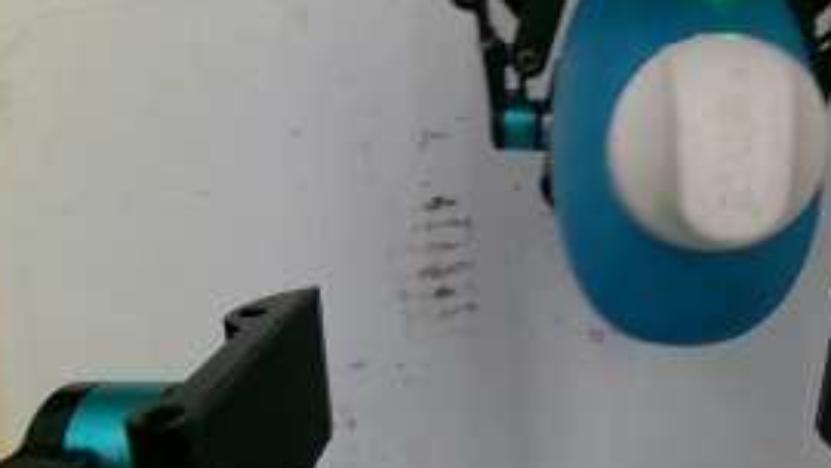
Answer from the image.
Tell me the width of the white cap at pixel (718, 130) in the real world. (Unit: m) 0.032 m.
